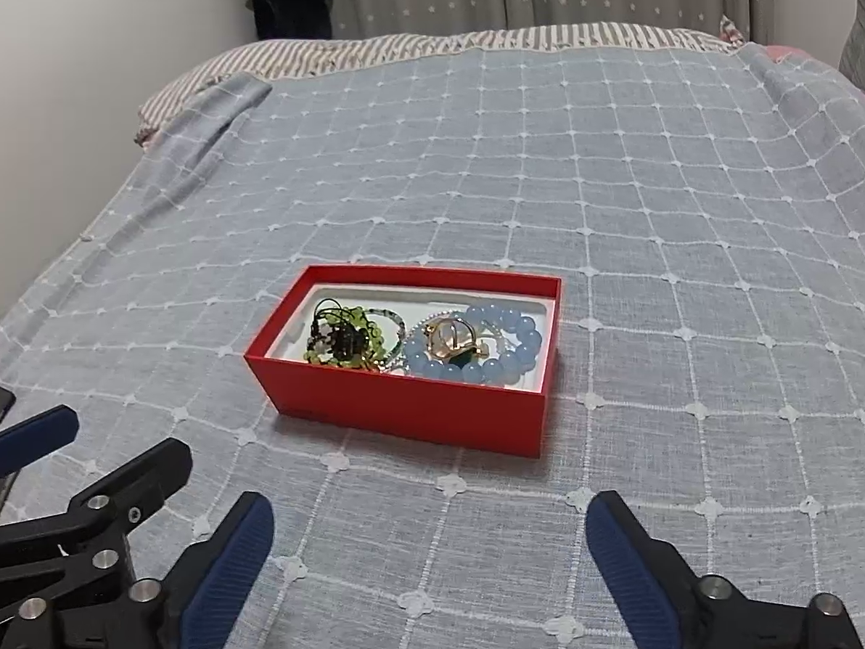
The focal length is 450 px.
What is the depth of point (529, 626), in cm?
18.1
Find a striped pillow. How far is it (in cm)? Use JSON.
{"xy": [271, 61], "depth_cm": 81.9}
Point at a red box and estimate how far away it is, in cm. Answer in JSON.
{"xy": [419, 408], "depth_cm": 24.2}
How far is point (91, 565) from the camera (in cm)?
6.9
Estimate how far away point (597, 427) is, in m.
0.25
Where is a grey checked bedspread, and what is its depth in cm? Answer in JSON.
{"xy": [782, 372], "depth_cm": 24.7}
